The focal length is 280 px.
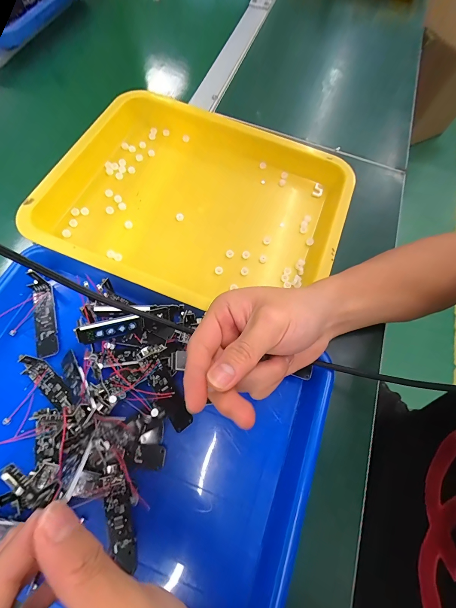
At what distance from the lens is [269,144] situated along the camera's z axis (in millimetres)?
367

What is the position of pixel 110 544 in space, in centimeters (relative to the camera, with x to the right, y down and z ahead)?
(-9.1, 18.6, 21.6)

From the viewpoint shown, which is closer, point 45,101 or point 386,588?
point 386,588

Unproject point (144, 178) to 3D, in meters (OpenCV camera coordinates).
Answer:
(-0.107, -0.161, 0.358)

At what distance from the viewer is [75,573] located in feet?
0.37

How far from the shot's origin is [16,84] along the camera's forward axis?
1.641 ft

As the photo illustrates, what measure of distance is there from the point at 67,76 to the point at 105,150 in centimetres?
34.9

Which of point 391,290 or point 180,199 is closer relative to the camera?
point 391,290

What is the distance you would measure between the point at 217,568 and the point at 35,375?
0.746 ft

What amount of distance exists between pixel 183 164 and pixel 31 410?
0.34m

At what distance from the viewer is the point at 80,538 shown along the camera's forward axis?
12.4 centimetres

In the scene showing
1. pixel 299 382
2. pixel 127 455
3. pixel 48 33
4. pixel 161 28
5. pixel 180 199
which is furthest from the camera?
pixel 161 28

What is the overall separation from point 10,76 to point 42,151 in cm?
12.0

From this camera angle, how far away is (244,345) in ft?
0.57

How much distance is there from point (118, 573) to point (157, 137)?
1.439ft

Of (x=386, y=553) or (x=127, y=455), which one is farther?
(x=386, y=553)

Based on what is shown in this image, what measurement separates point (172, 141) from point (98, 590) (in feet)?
1.45

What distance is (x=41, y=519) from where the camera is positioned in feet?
0.40

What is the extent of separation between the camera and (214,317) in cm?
19.1

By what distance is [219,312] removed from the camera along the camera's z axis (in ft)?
0.63

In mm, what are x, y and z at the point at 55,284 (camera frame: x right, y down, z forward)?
(-179, -21, 289)

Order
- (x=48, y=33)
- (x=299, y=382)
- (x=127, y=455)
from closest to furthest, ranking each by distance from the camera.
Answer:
(x=127, y=455) → (x=299, y=382) → (x=48, y=33)

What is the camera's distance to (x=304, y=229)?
0.34 metres
